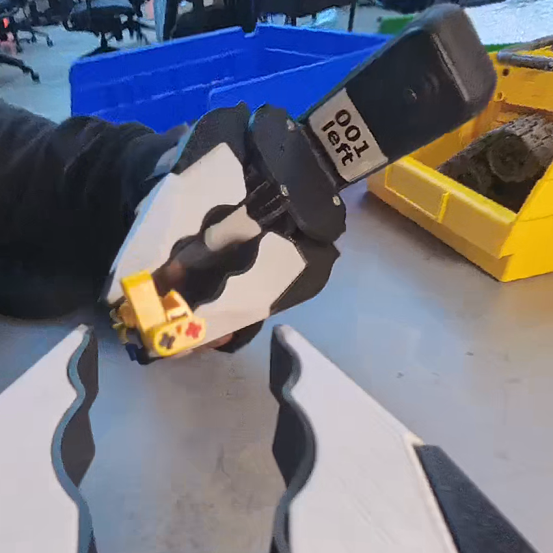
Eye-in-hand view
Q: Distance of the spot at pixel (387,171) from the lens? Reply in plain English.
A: In this image, the depth of the spot at pixel (387,171) is roughly 48.3 cm.
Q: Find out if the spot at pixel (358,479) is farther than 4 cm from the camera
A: yes
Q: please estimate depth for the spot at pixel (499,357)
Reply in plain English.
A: From the viewpoint of this photo, the spot at pixel (499,357) is 33.4 cm away.
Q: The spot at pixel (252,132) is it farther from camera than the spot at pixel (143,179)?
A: no
